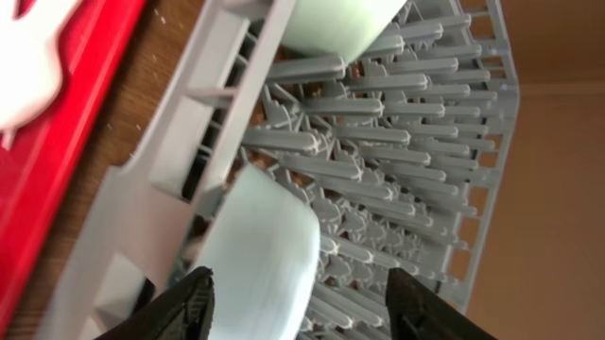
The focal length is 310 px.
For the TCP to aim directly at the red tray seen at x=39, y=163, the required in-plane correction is 14 centimetres left and 1 centimetre up.
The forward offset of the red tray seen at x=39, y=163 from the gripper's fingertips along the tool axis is 7 centimetres.
